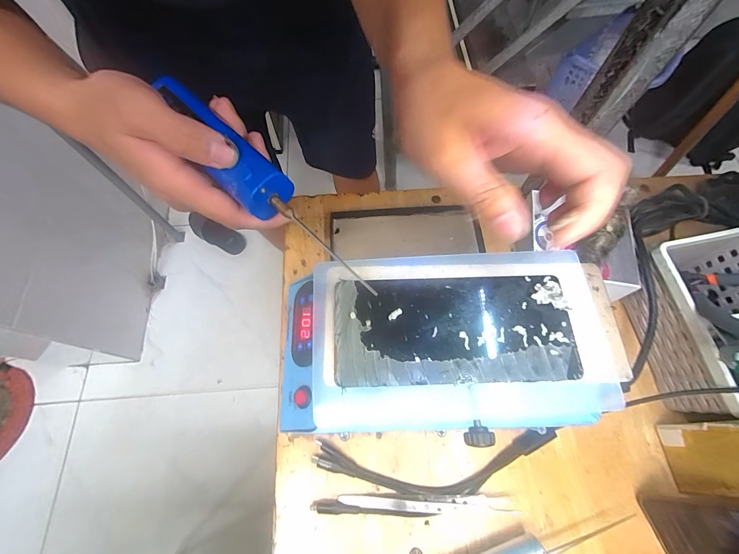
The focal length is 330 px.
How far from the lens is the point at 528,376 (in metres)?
0.203

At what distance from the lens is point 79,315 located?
82.6 cm

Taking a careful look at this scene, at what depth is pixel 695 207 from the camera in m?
0.377

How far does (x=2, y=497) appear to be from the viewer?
843 millimetres

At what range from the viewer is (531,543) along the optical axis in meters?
0.257

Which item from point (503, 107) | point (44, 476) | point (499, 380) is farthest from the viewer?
point (44, 476)

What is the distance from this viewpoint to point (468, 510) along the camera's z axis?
0.931ft

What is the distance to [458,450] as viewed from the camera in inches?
12.08

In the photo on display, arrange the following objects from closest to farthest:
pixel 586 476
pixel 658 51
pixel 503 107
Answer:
pixel 503 107 → pixel 658 51 → pixel 586 476

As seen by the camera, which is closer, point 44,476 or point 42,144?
point 42,144

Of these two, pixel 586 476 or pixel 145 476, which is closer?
pixel 586 476

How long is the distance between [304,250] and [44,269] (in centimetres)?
75.5

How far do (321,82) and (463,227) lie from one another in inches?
13.96

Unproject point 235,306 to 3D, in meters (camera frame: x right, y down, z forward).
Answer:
(-0.442, 0.098, 1.100)

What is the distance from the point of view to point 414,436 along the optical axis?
1.024 ft

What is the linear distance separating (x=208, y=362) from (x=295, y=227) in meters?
0.804

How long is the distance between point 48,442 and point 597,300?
1.306m

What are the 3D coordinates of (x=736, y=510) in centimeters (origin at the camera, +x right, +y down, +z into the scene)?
(24.9, 15.9, 22.6)

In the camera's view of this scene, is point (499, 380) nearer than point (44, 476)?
Yes

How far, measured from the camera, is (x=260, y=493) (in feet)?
2.790

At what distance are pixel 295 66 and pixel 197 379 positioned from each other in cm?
88.3

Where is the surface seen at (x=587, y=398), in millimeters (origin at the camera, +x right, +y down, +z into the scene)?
(130, 73, 199)

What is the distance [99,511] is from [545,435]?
1103 millimetres
